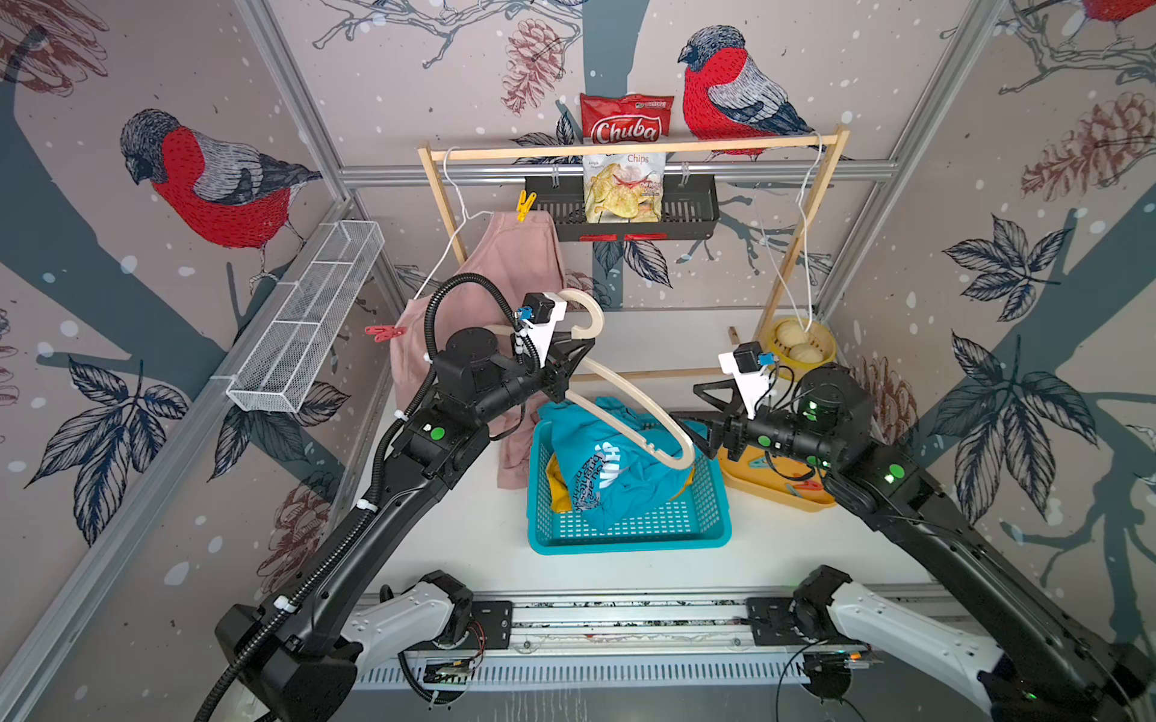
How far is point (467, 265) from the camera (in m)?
0.726
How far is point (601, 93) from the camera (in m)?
0.862
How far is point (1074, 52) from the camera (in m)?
0.612
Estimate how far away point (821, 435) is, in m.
0.497
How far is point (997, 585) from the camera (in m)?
0.415
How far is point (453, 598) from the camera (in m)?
0.642
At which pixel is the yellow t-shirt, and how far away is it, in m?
(559, 480), 0.854 m
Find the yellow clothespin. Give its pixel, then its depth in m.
(525, 203), 0.783 m
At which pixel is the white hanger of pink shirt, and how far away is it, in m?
(468, 215), 0.683 m
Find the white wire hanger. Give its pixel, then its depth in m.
(820, 141), 0.623 m
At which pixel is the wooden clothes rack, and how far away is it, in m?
(430, 155), 0.612 m
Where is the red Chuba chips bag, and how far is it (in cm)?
(619, 189), 87.1 cm
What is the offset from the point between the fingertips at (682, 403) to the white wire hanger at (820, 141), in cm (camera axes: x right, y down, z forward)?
19.3, -37.5, -1.6
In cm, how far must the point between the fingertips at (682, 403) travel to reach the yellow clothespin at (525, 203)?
44.7
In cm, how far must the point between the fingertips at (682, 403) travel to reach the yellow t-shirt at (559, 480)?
34.1
